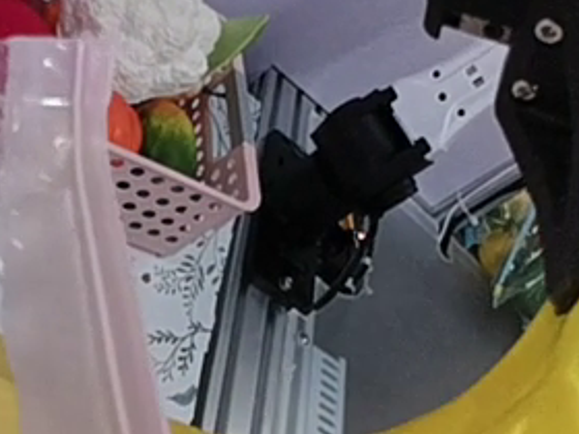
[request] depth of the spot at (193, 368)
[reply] Around 45.6 cm.
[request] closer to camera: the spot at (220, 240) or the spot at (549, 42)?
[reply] Looks like the spot at (549, 42).
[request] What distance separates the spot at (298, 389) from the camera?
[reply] 51.9 cm.
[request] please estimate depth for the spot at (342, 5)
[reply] I'd say 71.9 cm.
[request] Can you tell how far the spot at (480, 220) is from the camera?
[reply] 85.8 cm from the camera.
